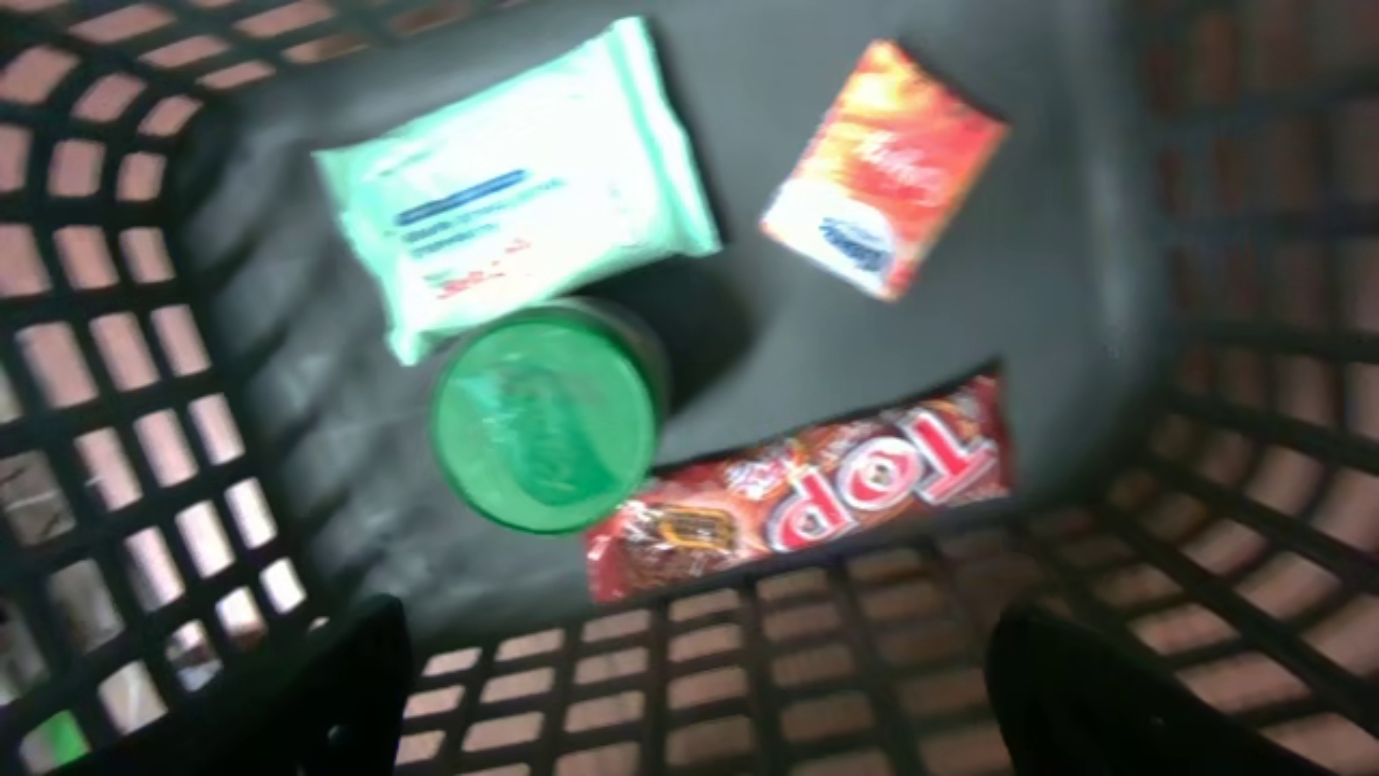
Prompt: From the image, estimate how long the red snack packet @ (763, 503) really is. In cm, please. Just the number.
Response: 17.1

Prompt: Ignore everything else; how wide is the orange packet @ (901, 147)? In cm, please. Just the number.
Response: 5.8

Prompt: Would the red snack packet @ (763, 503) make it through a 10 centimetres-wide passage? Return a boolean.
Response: true

